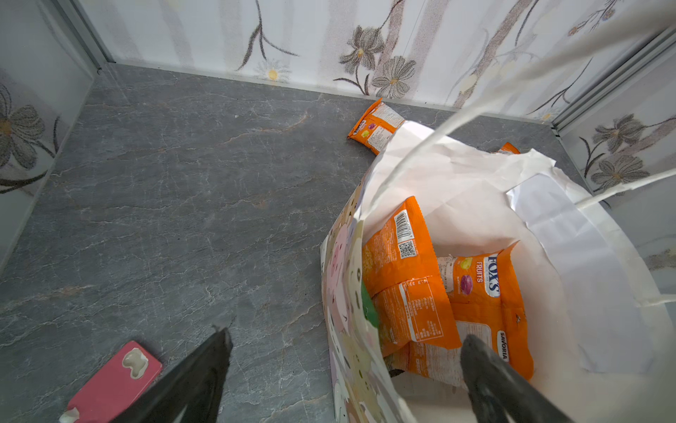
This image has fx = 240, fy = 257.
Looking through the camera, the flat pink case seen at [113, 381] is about 9.9 in away.
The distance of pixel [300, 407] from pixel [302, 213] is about 9.7 in.
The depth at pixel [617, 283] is 6.3 in.
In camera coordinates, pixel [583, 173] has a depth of 28.2 in.
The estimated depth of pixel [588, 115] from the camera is 27.7 in.
